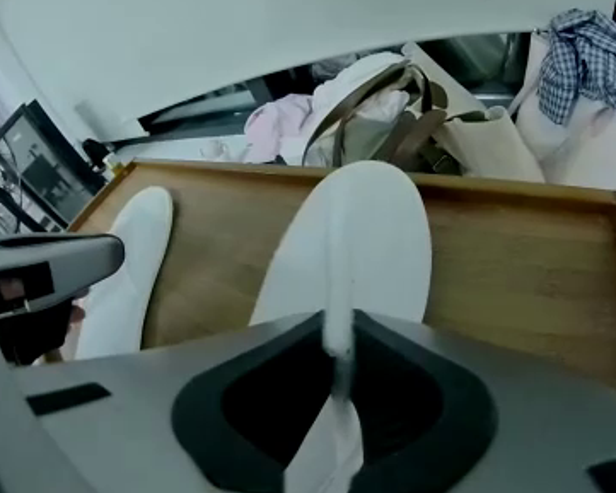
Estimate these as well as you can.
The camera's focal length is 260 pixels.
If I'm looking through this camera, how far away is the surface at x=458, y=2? Looks like 0.281 meters.
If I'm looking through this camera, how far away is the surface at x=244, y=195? Looks like 0.249 meters.
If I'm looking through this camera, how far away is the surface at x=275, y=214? Looks like 0.220 meters.
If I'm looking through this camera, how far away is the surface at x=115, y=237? Looks like 0.167 meters.
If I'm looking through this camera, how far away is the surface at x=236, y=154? Looks like 0.849 meters.
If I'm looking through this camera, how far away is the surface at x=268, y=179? Looks like 0.242 meters.
